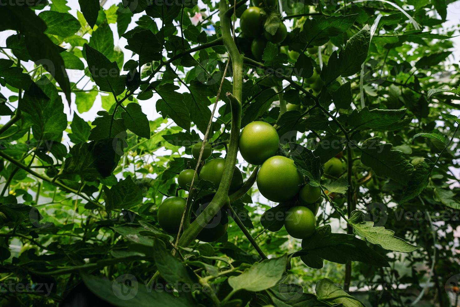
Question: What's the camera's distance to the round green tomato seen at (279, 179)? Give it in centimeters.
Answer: It's 53.8cm away.

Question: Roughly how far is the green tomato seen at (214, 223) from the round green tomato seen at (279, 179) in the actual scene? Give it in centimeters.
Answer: About 10.2cm.

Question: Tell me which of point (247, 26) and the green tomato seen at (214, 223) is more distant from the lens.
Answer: It would be point (247, 26).

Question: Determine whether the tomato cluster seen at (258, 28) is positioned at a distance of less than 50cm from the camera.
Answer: No

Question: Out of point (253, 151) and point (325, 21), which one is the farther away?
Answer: Probably point (325, 21).

